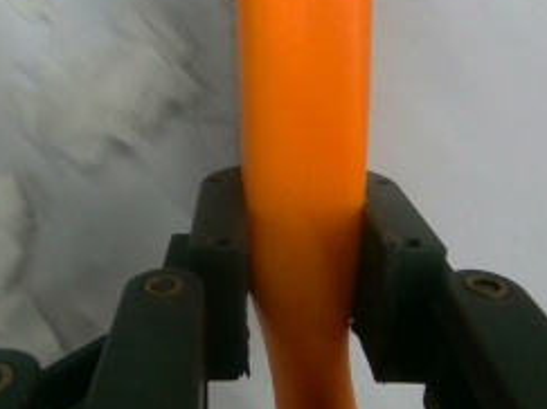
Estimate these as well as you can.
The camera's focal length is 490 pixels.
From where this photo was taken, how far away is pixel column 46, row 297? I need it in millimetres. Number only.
141

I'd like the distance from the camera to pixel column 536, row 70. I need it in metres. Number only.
0.178

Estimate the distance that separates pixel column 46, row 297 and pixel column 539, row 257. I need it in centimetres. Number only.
17.0

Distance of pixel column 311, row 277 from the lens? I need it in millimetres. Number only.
90

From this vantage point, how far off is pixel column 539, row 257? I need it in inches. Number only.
7.3

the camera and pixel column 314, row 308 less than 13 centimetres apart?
yes

